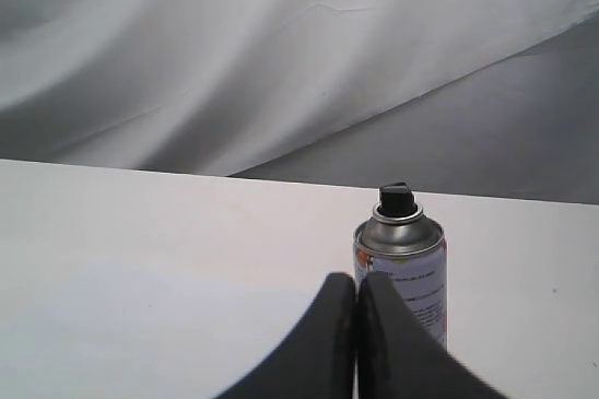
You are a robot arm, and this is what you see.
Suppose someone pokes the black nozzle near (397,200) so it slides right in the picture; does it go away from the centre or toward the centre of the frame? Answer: Away from the centre.
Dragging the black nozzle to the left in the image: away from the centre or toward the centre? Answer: Toward the centre.
